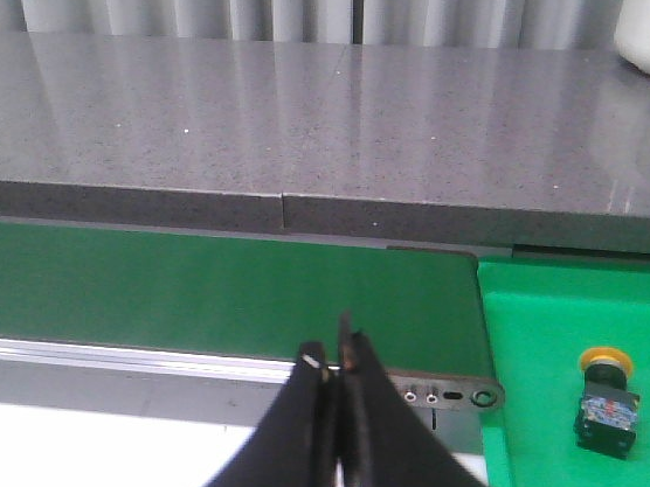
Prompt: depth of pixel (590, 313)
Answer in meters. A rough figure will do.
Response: 0.55 meters

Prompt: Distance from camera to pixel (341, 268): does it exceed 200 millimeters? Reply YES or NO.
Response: YES

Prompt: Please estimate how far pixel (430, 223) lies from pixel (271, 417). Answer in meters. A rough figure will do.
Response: 0.48 meters

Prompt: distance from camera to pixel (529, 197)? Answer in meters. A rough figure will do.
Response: 0.54 meters

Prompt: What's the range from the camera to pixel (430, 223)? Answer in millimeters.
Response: 545 millimeters

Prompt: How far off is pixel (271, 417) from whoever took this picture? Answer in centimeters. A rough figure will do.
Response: 8 centimeters

